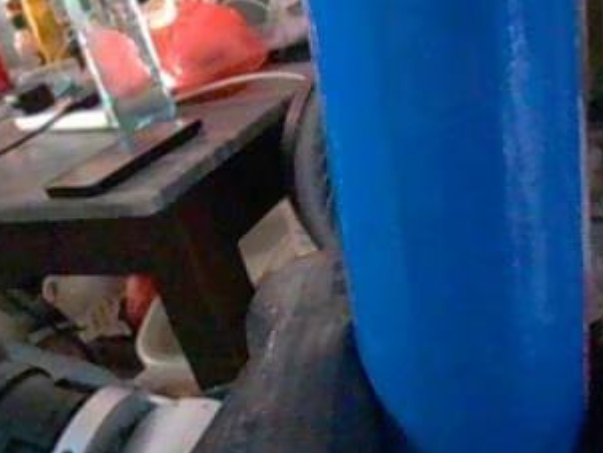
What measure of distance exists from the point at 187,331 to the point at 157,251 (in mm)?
97

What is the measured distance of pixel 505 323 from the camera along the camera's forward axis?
59mm

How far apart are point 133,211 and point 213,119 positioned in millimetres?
189

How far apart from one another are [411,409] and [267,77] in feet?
2.980

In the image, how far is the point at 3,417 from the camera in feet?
0.812

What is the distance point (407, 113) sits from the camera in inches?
2.24

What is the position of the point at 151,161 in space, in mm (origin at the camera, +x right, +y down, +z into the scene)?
(-146, -64, 821)

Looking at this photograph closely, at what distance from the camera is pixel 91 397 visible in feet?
0.839

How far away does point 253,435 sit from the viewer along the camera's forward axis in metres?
0.062

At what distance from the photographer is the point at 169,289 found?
2.622ft

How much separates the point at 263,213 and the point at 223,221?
7.0 cm

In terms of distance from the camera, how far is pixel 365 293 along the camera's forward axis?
2.49 inches

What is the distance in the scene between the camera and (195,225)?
0.782 metres

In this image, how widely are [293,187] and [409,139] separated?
64.3cm

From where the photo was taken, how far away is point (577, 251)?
0.060 meters

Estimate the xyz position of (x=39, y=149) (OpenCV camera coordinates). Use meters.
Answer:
(-0.294, -0.087, 0.957)

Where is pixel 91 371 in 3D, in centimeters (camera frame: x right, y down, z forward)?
(-6.9, 4.9, 27.6)
